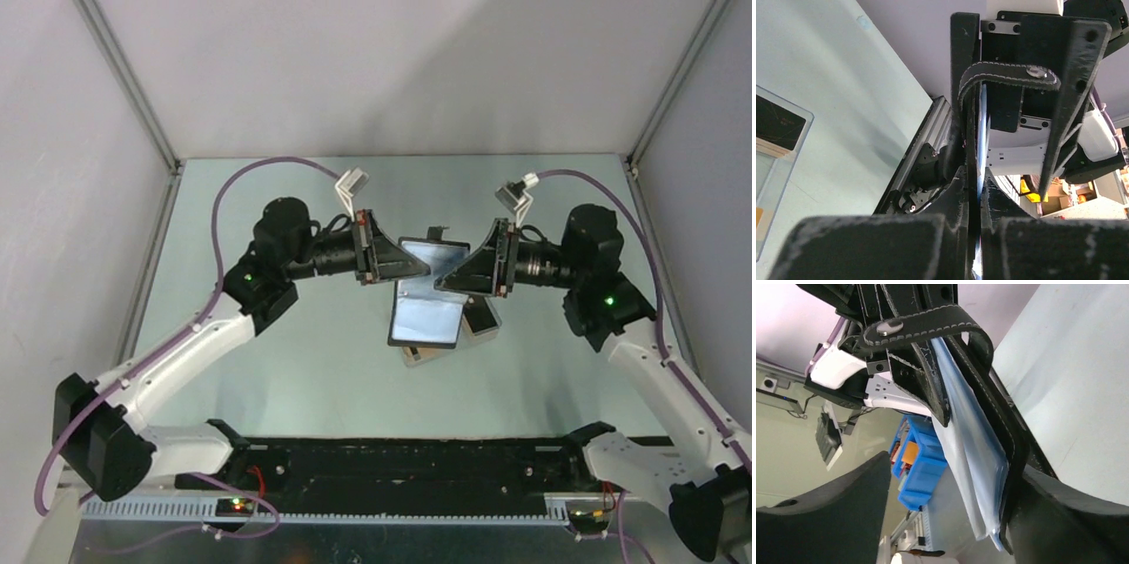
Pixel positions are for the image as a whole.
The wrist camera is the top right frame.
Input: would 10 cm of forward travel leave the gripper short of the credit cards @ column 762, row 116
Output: Yes.
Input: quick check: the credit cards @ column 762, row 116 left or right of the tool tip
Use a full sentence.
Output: With the gripper as reference, the credit cards @ column 762, row 116 sits to the left.
